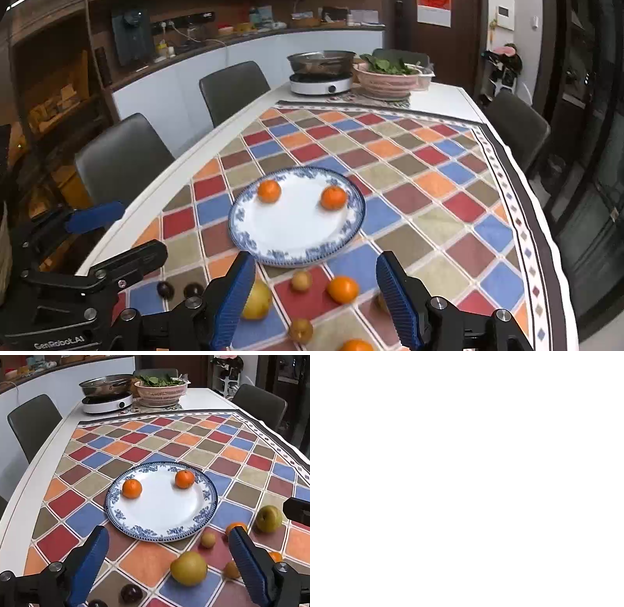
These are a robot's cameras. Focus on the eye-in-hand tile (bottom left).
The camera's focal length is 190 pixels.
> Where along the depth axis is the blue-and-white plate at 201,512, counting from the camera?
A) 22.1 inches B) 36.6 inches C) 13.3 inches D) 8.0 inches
C
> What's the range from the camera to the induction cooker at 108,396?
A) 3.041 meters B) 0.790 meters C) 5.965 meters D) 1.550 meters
B
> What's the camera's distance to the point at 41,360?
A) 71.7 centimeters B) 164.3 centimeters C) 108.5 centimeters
B
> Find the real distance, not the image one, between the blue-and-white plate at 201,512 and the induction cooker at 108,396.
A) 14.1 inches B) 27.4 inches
B
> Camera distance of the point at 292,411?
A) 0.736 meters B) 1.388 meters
B
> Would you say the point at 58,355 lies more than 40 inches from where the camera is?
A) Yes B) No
A
